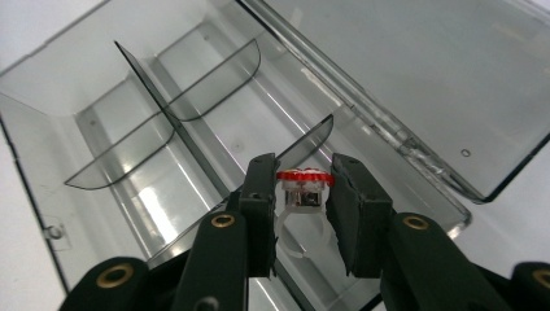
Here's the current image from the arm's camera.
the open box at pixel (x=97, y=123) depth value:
177 millimetres
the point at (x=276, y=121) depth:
153 millimetres
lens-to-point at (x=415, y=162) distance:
94 millimetres
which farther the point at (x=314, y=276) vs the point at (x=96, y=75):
the point at (x=96, y=75)
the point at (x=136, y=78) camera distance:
181 millimetres
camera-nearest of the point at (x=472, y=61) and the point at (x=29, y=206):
the point at (x=472, y=61)
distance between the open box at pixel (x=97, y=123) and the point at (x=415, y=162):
180 millimetres
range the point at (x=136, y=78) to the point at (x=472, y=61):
195 millimetres
